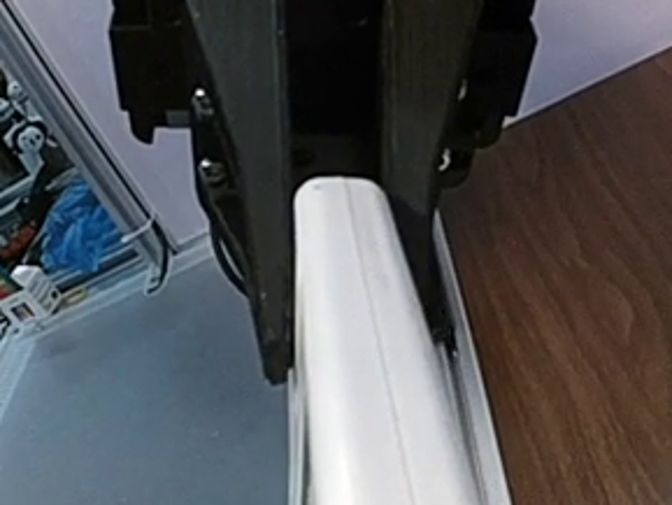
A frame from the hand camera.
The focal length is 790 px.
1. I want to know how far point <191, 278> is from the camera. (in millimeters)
756 millimeters
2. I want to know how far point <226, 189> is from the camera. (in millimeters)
181 millimeters
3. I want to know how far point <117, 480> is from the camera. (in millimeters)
550 millimeters
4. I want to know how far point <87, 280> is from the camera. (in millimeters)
891 millimeters
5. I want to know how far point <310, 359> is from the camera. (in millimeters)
95 millimeters
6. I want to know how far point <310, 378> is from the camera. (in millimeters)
92 millimeters
